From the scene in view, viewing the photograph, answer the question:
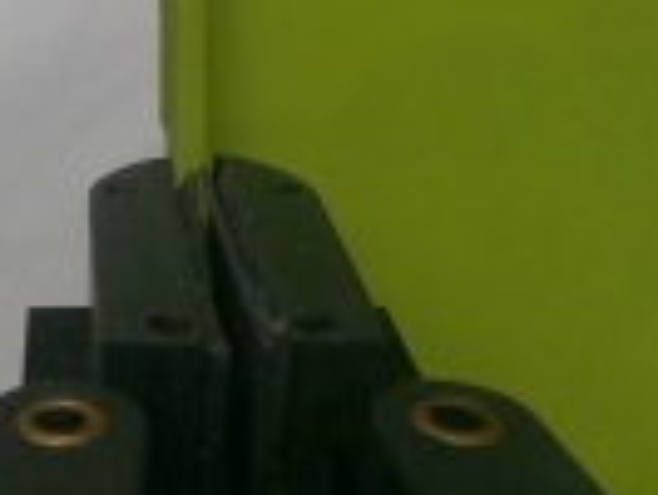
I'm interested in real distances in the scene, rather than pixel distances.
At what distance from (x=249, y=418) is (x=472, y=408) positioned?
0.62 inches

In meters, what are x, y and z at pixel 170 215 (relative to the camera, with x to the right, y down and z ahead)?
(-0.014, -0.003, 0.092)

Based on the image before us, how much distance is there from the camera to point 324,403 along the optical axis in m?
0.076

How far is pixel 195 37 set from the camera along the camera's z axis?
0.333ft

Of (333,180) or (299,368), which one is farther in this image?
(333,180)

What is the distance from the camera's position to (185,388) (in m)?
0.076

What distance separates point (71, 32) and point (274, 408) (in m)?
0.199

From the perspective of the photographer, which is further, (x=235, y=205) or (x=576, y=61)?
(x=576, y=61)

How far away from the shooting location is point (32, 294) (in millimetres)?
217

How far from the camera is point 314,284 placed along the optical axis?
3.15 inches

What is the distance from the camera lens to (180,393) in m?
0.076

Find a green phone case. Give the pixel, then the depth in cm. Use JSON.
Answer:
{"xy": [541, 190], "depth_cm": 11.4}

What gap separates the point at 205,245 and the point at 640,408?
0.044m

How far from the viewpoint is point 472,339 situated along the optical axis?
0.350 ft

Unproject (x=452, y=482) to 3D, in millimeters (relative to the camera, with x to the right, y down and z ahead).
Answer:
(7, 14, 66)

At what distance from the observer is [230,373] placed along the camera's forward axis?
8.2cm
